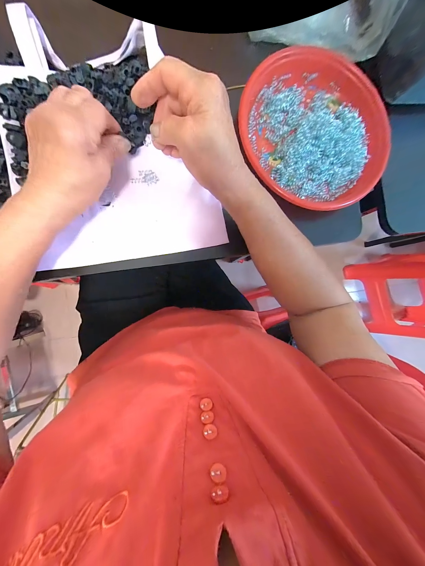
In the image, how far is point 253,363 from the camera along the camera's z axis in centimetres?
21.9

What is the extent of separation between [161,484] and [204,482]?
3.1cm

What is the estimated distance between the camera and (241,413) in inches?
6.96

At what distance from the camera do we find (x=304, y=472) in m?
0.141

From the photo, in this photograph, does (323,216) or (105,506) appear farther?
(323,216)

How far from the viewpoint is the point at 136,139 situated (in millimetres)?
270

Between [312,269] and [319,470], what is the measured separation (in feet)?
0.637

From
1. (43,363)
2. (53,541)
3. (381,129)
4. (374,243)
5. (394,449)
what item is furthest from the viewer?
(374,243)

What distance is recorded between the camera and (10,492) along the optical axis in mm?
135

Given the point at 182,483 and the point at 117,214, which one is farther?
the point at 117,214

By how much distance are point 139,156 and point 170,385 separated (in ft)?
0.977

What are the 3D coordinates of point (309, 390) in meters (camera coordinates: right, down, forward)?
(0.095, 0.105, 0.192)

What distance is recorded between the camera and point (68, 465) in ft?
0.488

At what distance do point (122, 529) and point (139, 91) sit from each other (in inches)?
13.56

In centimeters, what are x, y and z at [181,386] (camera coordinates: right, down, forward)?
(-3.2, 10.7, 20.4)

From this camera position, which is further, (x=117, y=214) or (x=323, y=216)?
(x=323, y=216)

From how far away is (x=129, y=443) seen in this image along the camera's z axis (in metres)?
0.162

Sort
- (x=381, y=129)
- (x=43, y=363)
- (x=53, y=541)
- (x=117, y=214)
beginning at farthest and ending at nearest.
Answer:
(x=43, y=363) → (x=381, y=129) → (x=117, y=214) → (x=53, y=541)

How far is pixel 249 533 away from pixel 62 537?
11.2 cm

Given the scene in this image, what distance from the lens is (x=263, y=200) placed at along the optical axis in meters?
0.204

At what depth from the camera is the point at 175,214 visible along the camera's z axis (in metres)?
0.279

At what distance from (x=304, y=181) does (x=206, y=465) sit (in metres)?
0.364

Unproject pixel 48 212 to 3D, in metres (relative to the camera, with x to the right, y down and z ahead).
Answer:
(-0.162, -0.070, 0.194)
